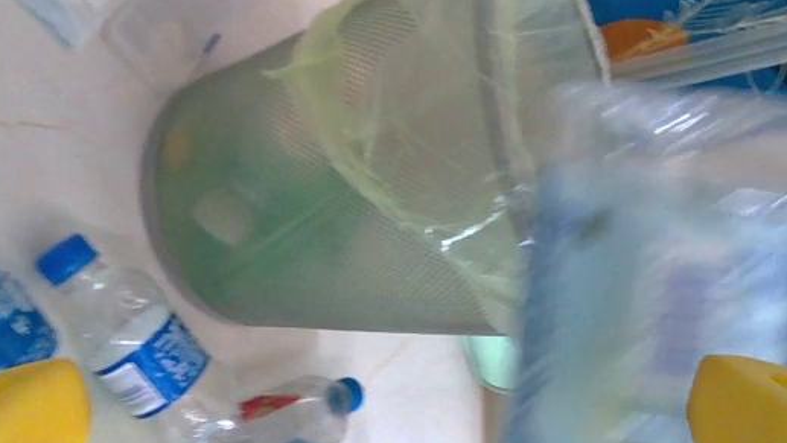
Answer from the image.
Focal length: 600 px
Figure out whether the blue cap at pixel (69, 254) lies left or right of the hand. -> left
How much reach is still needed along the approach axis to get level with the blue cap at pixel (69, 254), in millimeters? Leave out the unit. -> 213
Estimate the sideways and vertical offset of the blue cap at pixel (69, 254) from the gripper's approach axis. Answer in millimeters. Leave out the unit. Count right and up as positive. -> [-179, -120]
